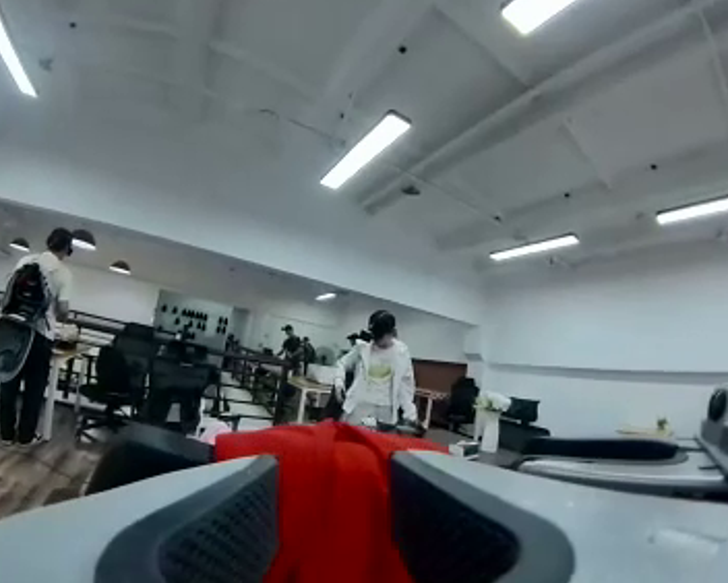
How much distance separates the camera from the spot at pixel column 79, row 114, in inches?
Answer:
110.4 inches.
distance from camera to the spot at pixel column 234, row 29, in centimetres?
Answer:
223.0 centimetres.
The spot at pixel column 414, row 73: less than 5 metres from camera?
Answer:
Yes.
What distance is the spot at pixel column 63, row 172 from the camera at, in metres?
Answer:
2.739 metres.
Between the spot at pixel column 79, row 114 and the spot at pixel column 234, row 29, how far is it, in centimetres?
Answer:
256.8 centimetres.
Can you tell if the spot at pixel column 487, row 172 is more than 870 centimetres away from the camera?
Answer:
No.
